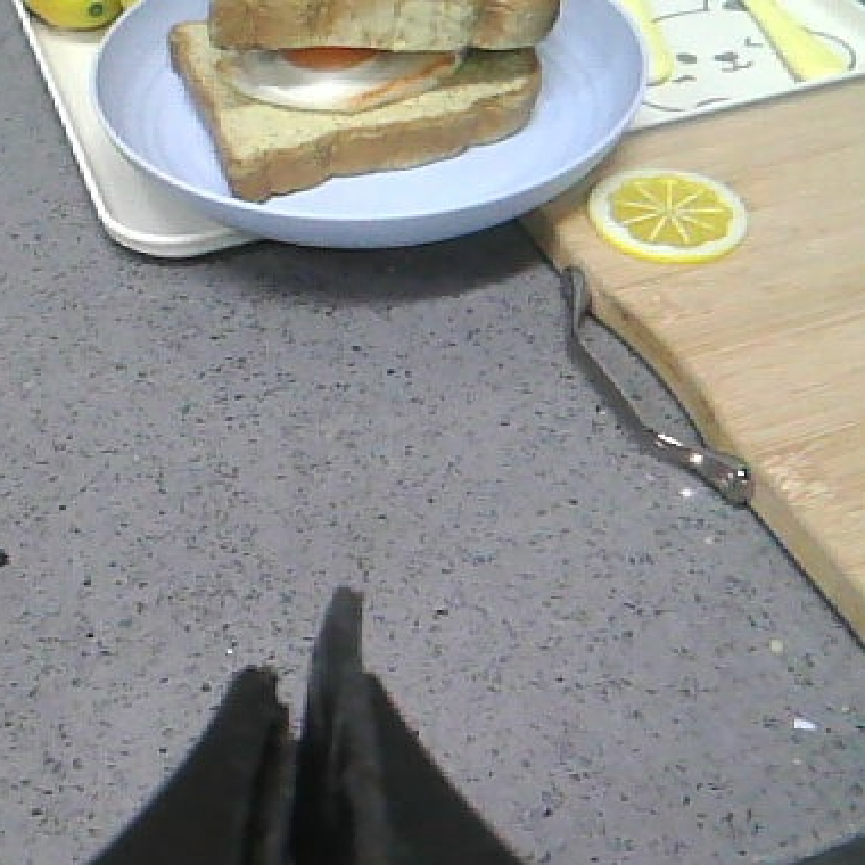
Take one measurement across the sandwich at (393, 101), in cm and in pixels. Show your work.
Physical size ≈ 13.8 cm
Edges: (194, 101), (536, 101)
Apparent size = 536 - 194 = 342 px
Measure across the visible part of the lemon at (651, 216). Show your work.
Physical size ≈ 6.0 cm
Edges: (590, 216), (745, 216)
Apparent size = 745 - 590 = 155 px
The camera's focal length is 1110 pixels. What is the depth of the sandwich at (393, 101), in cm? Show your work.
Distance from the camera = focal length × physical size / apparent size = 1110 × 13.8 / 342 = 44.8 cm
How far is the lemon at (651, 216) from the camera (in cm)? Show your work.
Distance from the camera = focal length × physical size / apparent size = 1110 × 6.0 / 155 = 43.0 cm
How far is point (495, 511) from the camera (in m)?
0.354
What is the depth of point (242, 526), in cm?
35.2
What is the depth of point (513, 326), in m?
0.412
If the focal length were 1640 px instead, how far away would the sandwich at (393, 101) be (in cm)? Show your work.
Distance from the camera = focal length × physical size / apparent size = 1640 × 13.8 / 342 = 66.2 cm
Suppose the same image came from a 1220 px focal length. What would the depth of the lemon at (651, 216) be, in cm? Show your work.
Distance from the camera = focal length × physical size / apparent size = 1220 × 6.0 / 155 = 47.2 cm
